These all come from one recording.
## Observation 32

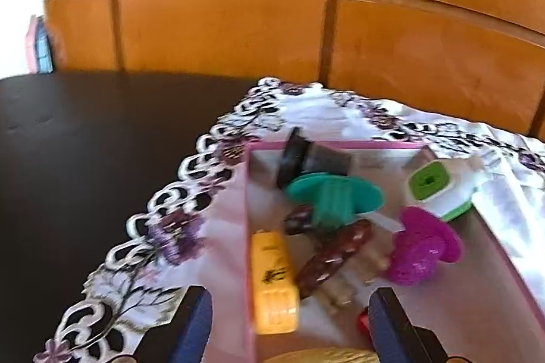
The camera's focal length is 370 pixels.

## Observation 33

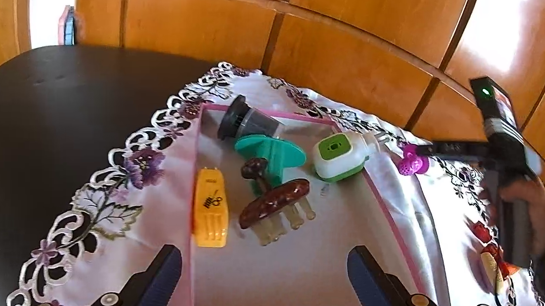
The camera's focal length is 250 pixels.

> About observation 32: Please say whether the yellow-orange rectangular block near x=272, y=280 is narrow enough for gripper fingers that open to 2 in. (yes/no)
Yes
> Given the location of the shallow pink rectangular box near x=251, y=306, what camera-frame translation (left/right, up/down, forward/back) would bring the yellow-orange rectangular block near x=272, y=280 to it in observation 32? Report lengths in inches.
left 0.5, down 0.6 and back 0.3
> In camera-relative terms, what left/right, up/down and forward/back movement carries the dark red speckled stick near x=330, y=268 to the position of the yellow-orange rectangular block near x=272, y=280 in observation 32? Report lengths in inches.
left 1.3, down 0.4 and forward 0.4
